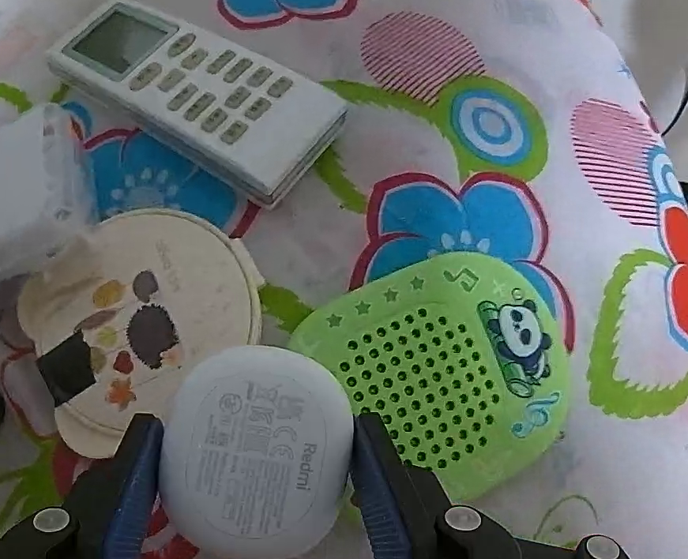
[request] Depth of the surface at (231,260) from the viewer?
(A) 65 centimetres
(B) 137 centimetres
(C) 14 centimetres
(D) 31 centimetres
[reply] C
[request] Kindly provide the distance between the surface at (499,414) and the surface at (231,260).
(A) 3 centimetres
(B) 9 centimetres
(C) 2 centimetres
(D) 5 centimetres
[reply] B
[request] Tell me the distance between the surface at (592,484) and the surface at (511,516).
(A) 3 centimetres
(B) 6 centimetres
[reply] A
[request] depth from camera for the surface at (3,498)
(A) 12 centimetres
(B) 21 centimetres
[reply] A
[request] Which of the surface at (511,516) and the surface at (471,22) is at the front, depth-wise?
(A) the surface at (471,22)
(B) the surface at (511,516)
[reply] B
